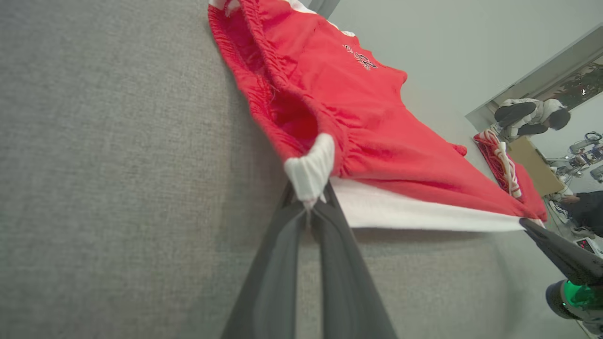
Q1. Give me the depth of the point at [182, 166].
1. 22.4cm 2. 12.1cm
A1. 2.

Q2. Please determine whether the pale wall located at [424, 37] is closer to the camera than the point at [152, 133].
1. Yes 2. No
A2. 2.

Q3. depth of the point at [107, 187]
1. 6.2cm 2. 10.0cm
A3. 2.

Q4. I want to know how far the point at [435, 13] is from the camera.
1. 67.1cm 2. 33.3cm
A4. 1.

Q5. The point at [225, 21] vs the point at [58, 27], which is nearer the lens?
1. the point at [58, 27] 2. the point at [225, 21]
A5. 1.

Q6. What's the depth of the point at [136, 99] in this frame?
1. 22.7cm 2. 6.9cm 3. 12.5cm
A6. 3.

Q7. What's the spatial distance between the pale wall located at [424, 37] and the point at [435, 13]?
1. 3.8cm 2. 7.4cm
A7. 2.

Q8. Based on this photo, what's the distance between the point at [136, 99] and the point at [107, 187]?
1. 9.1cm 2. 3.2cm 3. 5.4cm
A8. 3.

